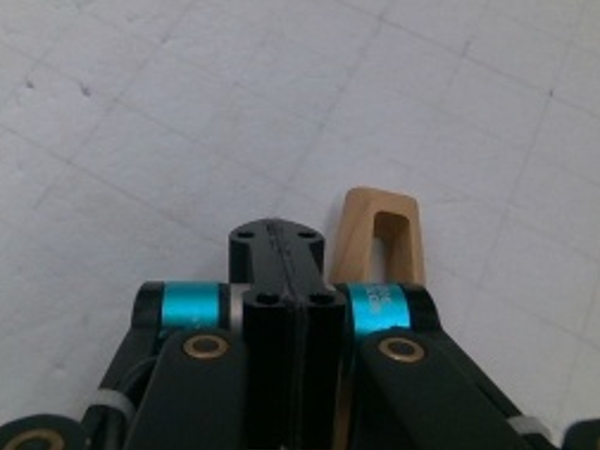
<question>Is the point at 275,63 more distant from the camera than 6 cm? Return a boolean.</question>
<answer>true</answer>
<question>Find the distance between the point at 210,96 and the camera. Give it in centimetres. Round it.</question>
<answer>around 13 cm</answer>
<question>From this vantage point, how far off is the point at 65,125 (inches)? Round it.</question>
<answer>around 5 in</answer>
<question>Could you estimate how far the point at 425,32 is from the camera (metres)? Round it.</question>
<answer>around 0.15 m</answer>
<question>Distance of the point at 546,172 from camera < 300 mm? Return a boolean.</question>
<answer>true</answer>
